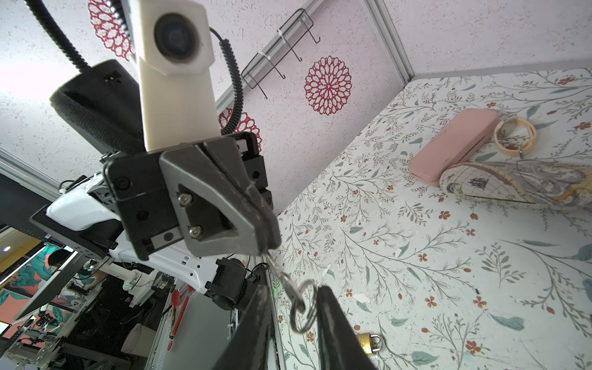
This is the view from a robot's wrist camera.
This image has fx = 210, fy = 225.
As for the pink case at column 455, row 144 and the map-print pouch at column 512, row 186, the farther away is the pink case.
